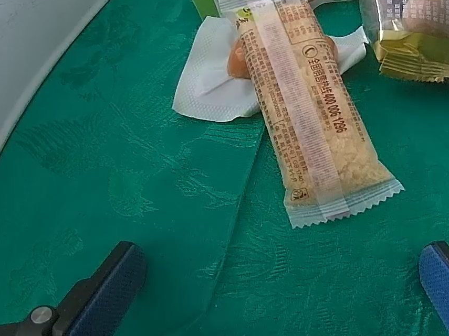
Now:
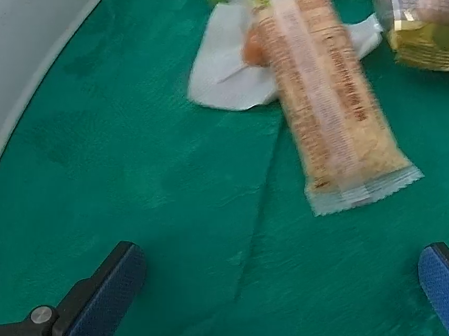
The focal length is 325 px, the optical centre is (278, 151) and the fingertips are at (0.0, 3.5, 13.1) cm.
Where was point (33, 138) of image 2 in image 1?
[29, 143]
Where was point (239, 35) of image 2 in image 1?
[226, 47]
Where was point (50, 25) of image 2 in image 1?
[48, 35]
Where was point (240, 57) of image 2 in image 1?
[225, 69]
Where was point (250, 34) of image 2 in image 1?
[236, 47]
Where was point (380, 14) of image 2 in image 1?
[368, 25]
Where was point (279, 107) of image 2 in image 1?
[261, 119]
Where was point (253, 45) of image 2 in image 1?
[238, 57]
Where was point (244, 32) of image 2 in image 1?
[231, 44]
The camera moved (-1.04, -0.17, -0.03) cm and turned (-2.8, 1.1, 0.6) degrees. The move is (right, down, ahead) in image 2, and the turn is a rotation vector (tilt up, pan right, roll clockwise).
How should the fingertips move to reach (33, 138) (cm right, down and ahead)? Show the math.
Match in image 1: (29, 143)
Lens distortion: too large to triangulate
Depth ≈ 13.7 cm
Right of the camera ≈ -13.1 cm
Down from the camera ≈ -0.7 cm
From the fingertips = (right, down, depth) - fingertips = (-13.1, -0.7, 13.7) - (0.0, 3.5, 13.1) = (-13.1, -4.2, 0.6) cm
Would closing now pinch that exact spot? no
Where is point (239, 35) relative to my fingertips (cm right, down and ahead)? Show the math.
Match in image 1: (226, 47)
Lens distortion: small
Without the rotation = (226, 47) rotated by (2.8, -1.1, -0.6) degrees = (217, 29)
Disparity in x = 217 - 239 = -22 px
Pixels from centre = 217 - 278 = -61 px
Depth = (focal length * move right - pixels from centre * move ahead) / disparity = (325 * (-1.04) - (-61) * (-0.03)) / (-22) = (-338 - 1.83) / (-22) = -339.83 / (-22) = 15.4 cm
Right of the camera ≈ -2.0 cm
Down from the camera ≈ -5.9 cm
From the fingertips = (right, down, depth) - fingertips = (-2.0, -5.9, 15.4) - (0.0, 3.5, 13.1) = (-2.0, -9.4, 2.3) cm
Would closing now pinch that exact spot? no
